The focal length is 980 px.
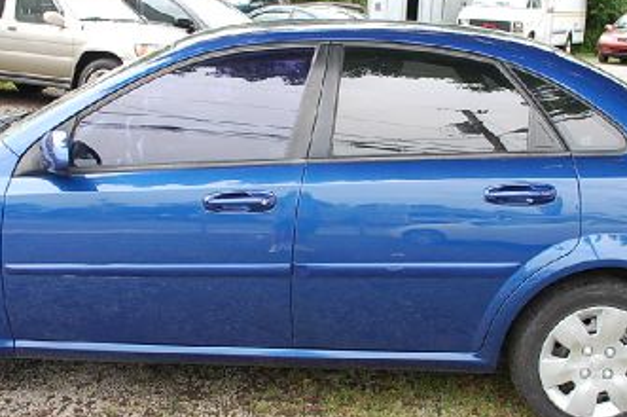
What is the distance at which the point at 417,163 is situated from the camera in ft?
12.3

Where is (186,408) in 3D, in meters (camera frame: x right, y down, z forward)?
(-0.53, 0.84, 4.11)

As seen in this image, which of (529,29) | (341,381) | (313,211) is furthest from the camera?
(529,29)

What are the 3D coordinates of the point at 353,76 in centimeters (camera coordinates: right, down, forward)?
(16, -52, 387)

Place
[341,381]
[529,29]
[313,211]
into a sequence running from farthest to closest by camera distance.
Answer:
[529,29] > [341,381] > [313,211]

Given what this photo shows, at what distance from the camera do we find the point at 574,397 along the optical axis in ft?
12.8

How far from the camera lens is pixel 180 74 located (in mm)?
3901

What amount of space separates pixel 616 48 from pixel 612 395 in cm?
2425

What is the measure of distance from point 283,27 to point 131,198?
968mm

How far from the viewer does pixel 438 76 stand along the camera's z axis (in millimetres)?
3887

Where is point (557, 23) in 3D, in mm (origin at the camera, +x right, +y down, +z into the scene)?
(6841, -5184, 27883)

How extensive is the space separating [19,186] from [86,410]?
99 centimetres

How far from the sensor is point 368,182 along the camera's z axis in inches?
146

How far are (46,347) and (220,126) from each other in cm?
112

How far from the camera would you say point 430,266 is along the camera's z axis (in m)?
3.70

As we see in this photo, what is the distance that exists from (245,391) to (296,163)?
1.13 meters

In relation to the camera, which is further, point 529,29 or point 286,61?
point 529,29

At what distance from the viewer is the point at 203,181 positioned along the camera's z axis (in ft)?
12.2

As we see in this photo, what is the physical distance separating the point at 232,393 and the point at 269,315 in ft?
2.12

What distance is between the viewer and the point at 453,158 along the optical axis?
376 cm

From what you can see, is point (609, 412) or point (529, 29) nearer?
point (609, 412)

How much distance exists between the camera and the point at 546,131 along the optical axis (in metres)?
3.81
